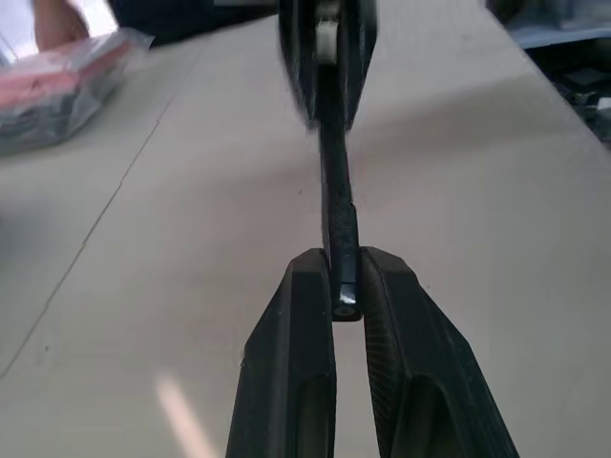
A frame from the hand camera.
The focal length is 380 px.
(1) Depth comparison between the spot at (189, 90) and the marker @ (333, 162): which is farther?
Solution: the spot at (189, 90)
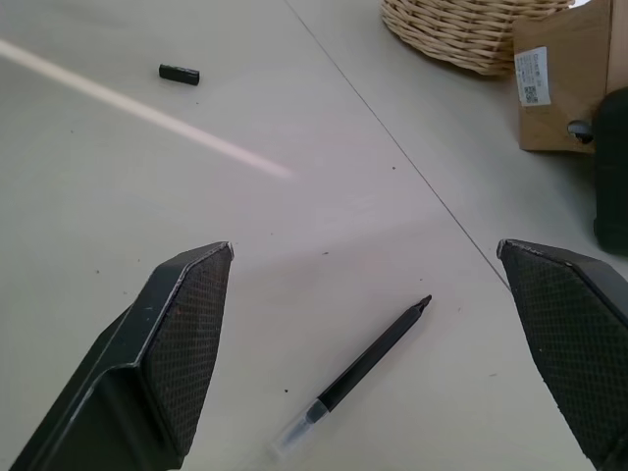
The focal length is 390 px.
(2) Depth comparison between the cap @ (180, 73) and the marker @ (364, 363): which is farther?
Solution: the cap
